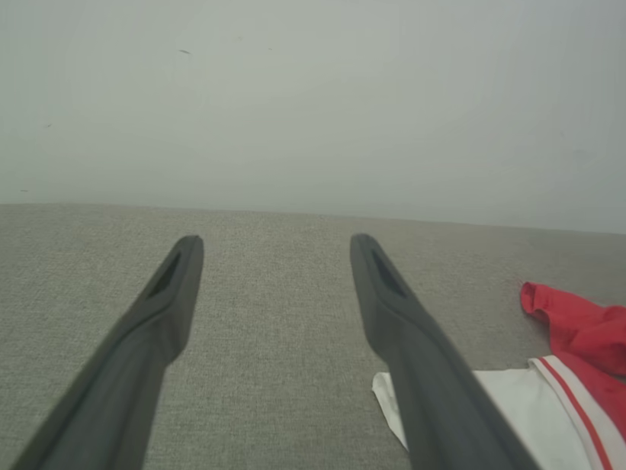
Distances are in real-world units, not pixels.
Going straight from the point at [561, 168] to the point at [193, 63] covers 0.62m.
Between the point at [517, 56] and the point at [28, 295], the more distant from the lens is the point at [517, 56].
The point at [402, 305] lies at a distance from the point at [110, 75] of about 0.56m.
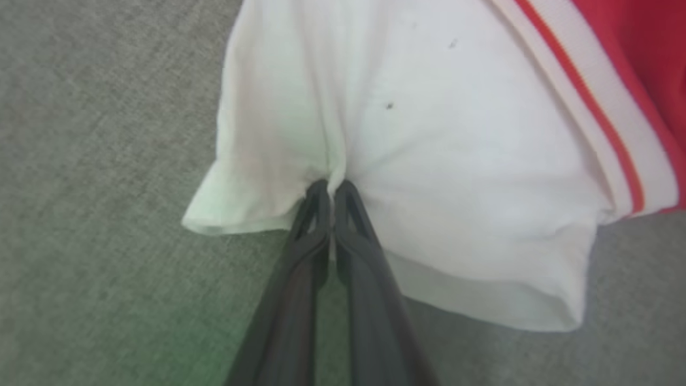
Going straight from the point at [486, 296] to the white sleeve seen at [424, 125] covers 0.06m.
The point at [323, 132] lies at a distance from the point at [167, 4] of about 0.06m.
